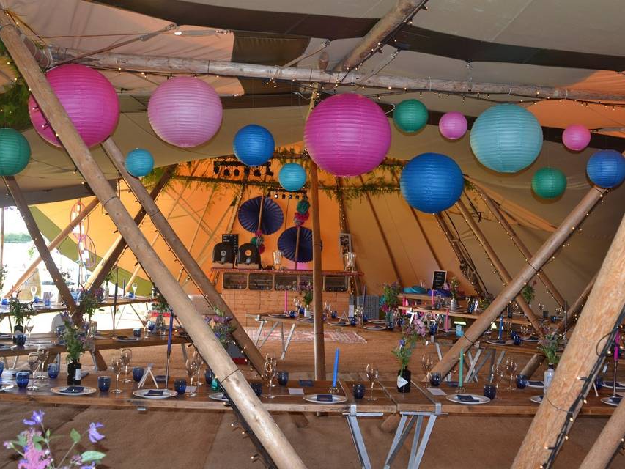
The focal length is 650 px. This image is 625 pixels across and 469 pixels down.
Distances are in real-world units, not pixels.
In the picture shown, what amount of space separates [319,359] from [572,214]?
2.89 m

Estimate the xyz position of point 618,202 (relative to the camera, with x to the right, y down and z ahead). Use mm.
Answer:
(3295, -344, 6977)

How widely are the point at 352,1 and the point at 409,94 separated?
208 centimetres

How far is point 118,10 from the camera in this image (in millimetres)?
3822

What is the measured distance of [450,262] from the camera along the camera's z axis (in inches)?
509

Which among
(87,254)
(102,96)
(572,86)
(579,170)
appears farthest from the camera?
(87,254)

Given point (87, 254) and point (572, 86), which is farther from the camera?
point (87, 254)

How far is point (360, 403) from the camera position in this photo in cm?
397

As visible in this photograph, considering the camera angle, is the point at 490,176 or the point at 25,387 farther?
the point at 490,176

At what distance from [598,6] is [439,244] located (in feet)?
30.9

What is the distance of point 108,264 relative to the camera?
27.0 feet

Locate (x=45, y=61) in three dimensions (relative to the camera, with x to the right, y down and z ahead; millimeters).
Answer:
(-1652, -1074, 4051)

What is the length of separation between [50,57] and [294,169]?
2.12 metres

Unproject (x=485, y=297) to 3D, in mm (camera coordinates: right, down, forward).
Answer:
(2619, 960, 9821)

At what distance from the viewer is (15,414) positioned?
19.5 ft

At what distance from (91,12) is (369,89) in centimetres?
248

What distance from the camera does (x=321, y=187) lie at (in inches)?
507

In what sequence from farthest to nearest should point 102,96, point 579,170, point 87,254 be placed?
1. point 87,254
2. point 579,170
3. point 102,96

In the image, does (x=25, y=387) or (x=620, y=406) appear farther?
(x=25, y=387)

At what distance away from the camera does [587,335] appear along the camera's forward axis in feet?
7.91

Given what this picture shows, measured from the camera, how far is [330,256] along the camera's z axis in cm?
1483

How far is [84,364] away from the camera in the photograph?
8.52 metres

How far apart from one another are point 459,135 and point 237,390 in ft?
9.45
